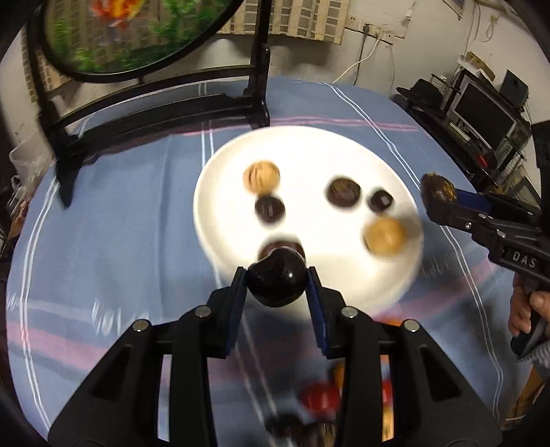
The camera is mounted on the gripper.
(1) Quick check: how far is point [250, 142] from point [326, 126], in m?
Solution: 0.155m
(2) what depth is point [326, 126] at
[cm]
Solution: 33.3cm
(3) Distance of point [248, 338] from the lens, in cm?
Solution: 15.6cm
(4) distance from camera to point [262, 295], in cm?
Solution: 11.2cm
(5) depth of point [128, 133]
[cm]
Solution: 24.9cm
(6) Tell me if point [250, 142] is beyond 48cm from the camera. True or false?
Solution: false
